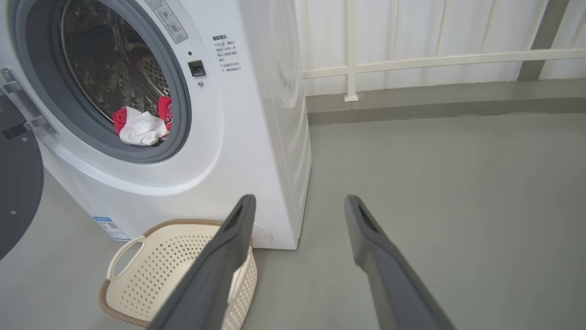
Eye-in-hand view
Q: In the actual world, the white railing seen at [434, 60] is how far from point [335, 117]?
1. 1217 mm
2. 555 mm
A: 2.
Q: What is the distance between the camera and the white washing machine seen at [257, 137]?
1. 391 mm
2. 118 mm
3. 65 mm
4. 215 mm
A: 1.
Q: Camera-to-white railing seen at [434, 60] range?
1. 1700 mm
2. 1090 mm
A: 2.
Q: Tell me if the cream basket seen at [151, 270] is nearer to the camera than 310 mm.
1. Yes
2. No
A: 2.
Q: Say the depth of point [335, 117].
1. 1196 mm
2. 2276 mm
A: 1.
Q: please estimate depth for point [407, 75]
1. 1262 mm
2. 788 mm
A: 1.
